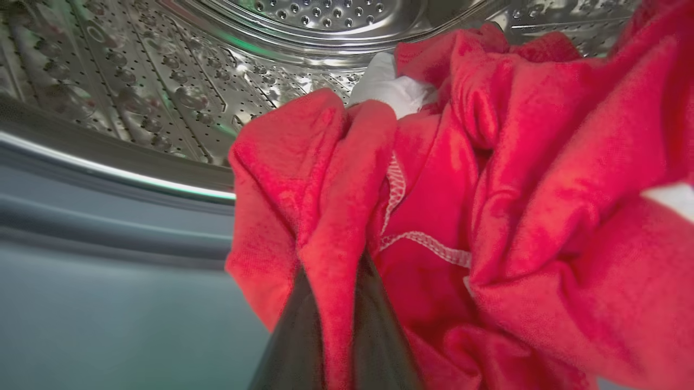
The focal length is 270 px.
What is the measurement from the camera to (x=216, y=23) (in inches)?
12.07

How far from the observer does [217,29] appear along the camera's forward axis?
1.013 feet

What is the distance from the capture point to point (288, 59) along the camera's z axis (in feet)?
1.13

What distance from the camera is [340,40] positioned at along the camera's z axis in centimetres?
34.8

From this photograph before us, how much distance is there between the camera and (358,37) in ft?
1.14

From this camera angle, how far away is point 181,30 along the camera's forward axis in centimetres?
28.8

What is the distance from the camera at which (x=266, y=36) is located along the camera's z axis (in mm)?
329
